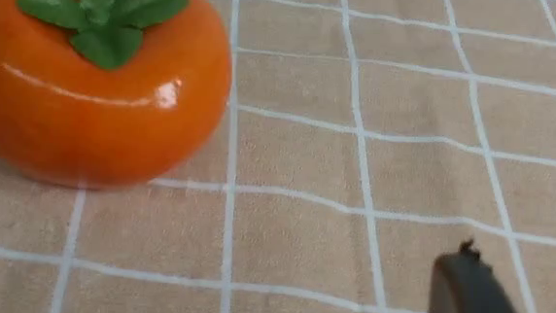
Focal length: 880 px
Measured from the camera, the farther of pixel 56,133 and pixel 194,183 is pixel 194,183.
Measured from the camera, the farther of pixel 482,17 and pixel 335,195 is pixel 482,17.
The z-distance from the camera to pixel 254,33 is 36.7 centimeters.
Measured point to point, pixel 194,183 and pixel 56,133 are 6.3 centimeters apart.
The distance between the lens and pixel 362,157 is 32.5 centimeters.
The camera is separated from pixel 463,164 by 33.4 centimeters.
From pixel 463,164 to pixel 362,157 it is 3.8 centimeters.
